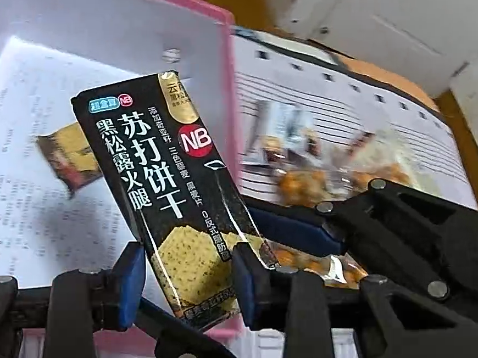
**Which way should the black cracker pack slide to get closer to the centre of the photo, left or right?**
Right

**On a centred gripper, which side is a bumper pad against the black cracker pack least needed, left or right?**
Right

